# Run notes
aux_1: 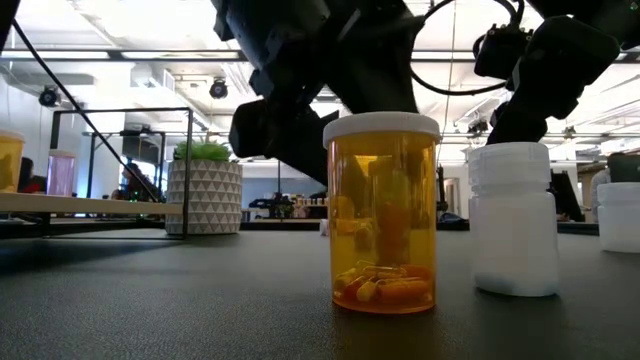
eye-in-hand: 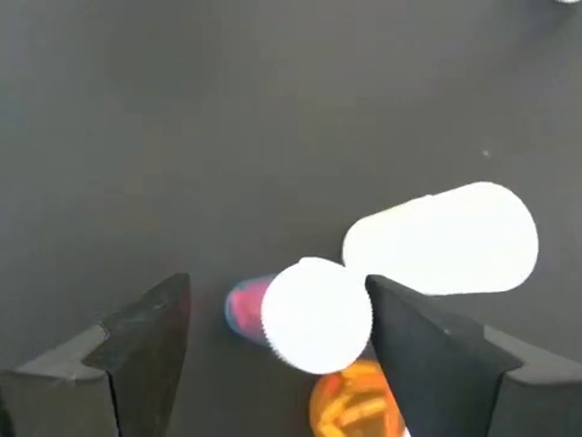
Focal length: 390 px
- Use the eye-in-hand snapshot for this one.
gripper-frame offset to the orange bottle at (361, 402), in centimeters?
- Right 3.4 cm, down 5.8 cm, forward 1.8 cm
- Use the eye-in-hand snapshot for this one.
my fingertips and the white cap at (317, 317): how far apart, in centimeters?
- ~1.7 cm
